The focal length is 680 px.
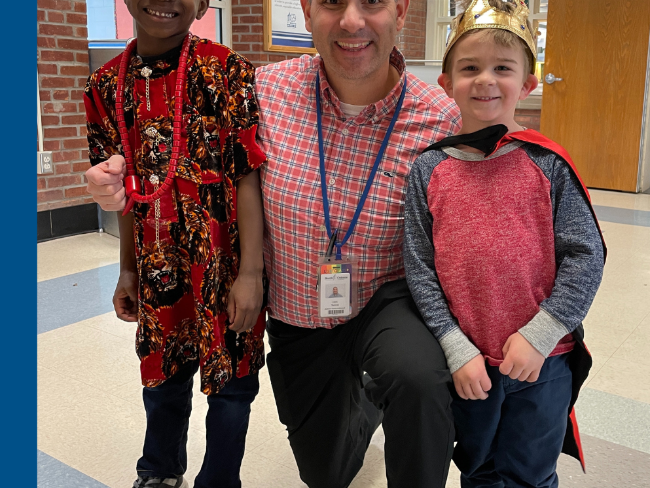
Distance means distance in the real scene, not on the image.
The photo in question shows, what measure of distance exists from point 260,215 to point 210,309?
0.21 metres

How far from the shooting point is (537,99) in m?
6.52

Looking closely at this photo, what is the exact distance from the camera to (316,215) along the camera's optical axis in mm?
1397

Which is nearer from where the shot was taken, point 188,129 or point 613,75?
point 188,129

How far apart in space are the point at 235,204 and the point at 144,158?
7.8 inches

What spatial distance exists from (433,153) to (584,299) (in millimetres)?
387

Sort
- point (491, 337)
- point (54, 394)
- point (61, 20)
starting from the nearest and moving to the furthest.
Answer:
point (491, 337) < point (54, 394) < point (61, 20)

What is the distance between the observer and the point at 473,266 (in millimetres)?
1182

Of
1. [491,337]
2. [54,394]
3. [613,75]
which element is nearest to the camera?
[491,337]

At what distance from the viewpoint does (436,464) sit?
1164mm

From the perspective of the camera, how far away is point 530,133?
121 centimetres

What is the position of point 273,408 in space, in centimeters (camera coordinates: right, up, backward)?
(-16, -51, -212)

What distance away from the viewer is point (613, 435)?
1.89 m

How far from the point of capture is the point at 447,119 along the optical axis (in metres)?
1.41

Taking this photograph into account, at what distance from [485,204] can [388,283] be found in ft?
0.95

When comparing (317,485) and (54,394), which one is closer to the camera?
(317,485)

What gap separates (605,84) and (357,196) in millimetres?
5004

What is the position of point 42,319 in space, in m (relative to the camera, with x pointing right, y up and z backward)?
(-1.13, -0.30, -2.82)

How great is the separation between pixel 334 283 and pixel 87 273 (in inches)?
93.5

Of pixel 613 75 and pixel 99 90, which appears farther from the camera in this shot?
pixel 613 75

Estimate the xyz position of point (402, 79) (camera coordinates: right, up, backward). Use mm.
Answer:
(166, 354, -1433)

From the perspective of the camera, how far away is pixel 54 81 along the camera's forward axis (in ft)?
12.7

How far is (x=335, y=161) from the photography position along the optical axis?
1.42 m
